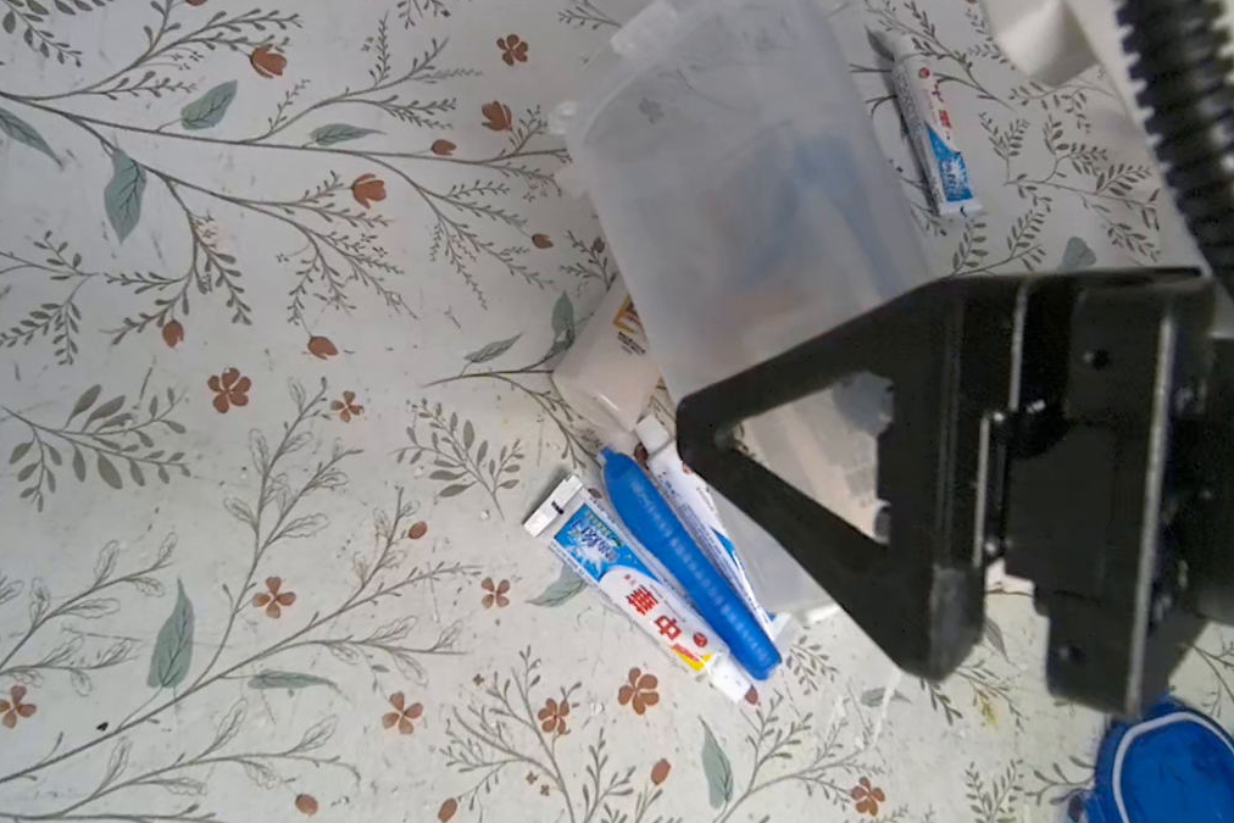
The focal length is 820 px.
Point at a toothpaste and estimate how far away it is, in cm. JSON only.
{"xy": [572, 520], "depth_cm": 33.3}
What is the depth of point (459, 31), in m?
0.40
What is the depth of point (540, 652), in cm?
32.0
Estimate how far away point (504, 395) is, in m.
0.35
